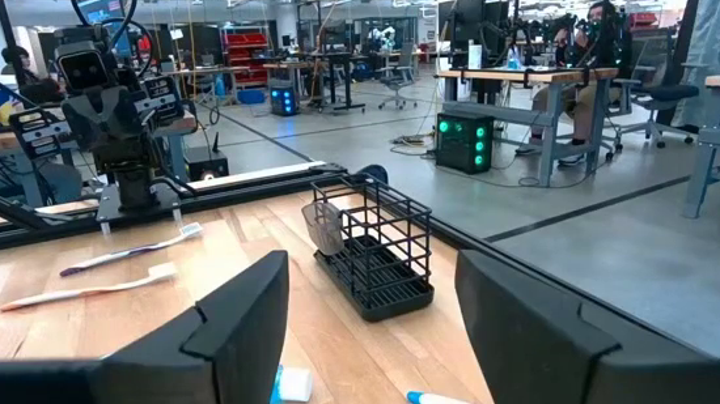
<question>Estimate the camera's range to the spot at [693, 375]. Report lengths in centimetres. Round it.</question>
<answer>about 5 centimetres</answer>
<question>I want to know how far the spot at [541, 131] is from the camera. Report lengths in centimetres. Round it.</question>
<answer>about 368 centimetres</answer>
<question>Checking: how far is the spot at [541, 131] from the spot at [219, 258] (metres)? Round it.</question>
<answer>about 3.65 metres</answer>
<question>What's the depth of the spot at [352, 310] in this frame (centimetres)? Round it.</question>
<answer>about 43 centimetres</answer>
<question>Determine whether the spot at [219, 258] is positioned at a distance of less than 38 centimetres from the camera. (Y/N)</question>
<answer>N</answer>
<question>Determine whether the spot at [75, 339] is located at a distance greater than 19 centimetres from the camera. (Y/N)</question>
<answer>Y</answer>
